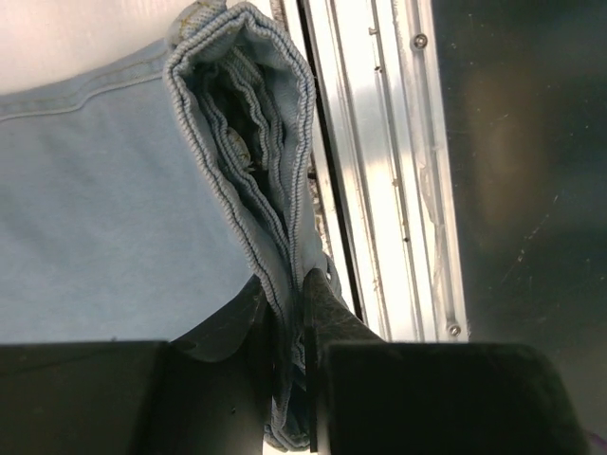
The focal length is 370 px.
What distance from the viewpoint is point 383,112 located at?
0.930ft

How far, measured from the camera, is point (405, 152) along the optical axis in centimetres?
29.2

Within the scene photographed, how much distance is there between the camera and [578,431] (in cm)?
2.8

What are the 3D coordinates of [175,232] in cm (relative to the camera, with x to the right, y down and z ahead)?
(-9.5, 0.4, 27.4)

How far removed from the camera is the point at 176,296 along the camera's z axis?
11.37 inches

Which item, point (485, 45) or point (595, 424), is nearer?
point (485, 45)

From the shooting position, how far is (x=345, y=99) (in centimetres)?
27.9

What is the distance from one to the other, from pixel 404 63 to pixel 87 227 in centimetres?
26.6

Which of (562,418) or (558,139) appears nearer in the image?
(562,418)

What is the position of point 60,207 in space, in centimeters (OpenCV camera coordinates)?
(-17.7, -1.4, 26.6)

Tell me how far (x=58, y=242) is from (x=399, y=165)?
0.27 meters

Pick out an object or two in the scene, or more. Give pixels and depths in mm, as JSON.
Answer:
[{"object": "denim skirt", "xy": [104, 199], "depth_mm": 267}]

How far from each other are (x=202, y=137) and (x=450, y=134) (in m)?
0.25

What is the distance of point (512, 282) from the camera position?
1.077ft

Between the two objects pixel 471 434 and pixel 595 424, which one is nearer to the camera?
pixel 471 434

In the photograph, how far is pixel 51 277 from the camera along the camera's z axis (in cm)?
28.9

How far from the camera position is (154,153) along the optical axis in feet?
0.84

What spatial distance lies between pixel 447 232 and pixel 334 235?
0.10 m
